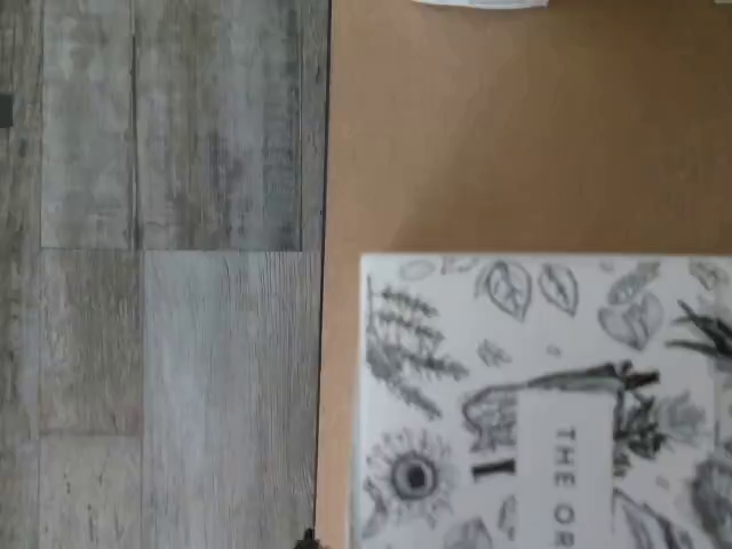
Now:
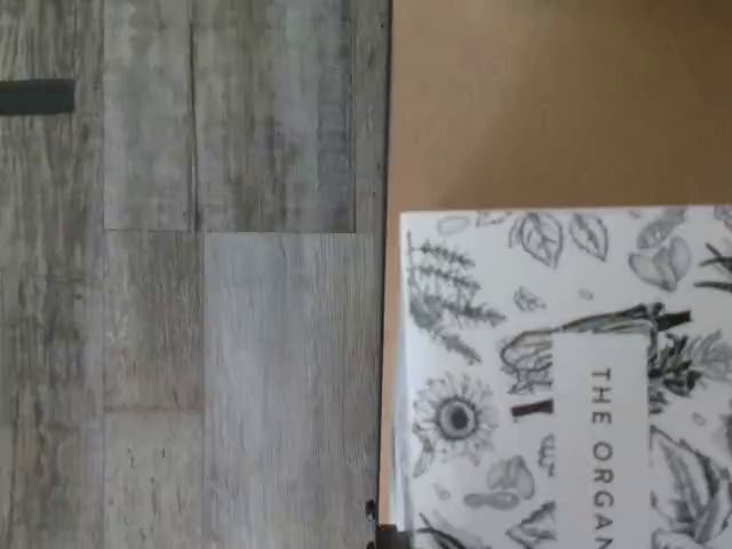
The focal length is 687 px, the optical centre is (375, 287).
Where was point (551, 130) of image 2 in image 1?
[491, 150]
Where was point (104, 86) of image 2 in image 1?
[43, 100]
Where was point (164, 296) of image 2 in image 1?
[102, 316]
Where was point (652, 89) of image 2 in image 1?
[592, 109]
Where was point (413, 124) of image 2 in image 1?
[350, 142]
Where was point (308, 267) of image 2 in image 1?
[252, 286]
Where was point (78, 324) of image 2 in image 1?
[13, 344]
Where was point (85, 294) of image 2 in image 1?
[20, 314]
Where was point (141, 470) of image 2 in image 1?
[77, 497]
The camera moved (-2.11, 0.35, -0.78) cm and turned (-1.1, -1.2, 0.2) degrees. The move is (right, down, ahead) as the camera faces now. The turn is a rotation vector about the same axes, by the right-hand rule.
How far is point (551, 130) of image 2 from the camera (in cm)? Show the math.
Same point in image 1: (491, 150)
Lens distortion: small
Without the rotation = (491, 150) rotated by (1.1, 1.2, -0.2) degrees = (506, 135)
Disparity in x = 506 - 551 = -45 px
Pixels from centre = 506 - 375 = 131 px
Depth = (focal length * move right - pixels from centre * move ahead) / disparity = (687 * (-2.11) - 131 * (-0.78)) / (-45) = (-1449.57 - (-102.18)) / (-45) = -1347.39 / (-45) = 29.9 cm
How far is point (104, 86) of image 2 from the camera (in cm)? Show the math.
Same point in image 1: (43, 100)
Lens distortion: small
Without the rotation = (43, 100) rotated by (1.1, 1.2, -0.2) degrees = (58, 89)
Disparity in x = 58 - 104 = -46 px
Pixels from centre = 58 - 375 = -317 px
Depth = (focal length * move right - pixels from centre * move ahead) / disparity = (687 * (-2.11) - (-317) * (-0.78)) / (-46) = (-1449.57 - 247.26) / (-46) = -1696.83 / (-46) = 36.9 cm
